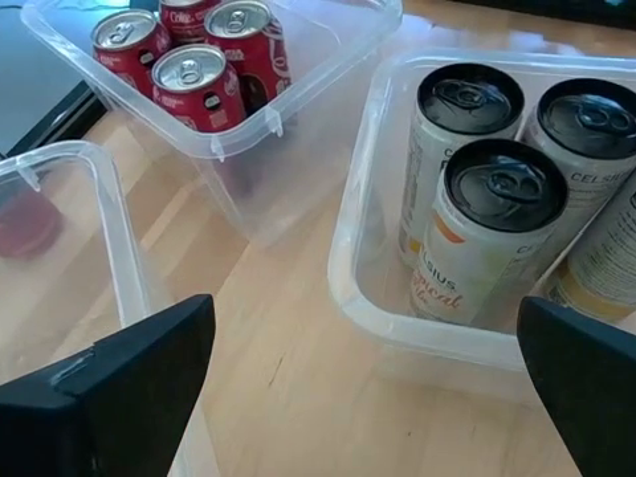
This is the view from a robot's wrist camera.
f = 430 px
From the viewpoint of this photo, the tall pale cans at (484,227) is 19 cm away.
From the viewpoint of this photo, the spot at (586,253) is 27 cm away.
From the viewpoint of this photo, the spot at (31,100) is 51 cm away.
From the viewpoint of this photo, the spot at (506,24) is 54 cm away.
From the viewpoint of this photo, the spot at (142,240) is 40 cm away.
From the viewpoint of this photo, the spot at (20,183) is 25 cm away.
